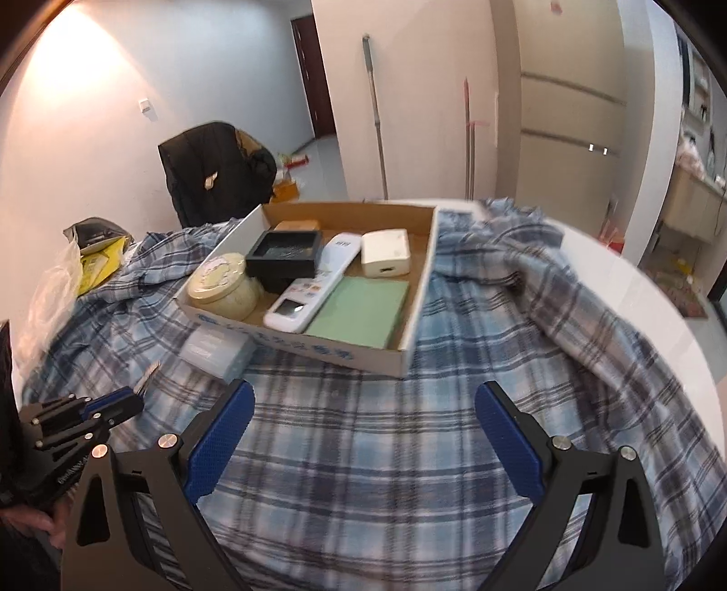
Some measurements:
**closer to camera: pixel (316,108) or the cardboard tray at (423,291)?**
The cardboard tray at (423,291) is closer to the camera.

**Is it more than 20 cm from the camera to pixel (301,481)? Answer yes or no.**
no

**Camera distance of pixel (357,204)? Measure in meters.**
Close to 0.307 m.

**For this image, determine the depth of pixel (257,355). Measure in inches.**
Close to 9.2 in.

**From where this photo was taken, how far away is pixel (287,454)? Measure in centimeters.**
17.0 cm, roughly.

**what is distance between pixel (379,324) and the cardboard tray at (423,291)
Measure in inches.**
Best guess: 1.9 in.

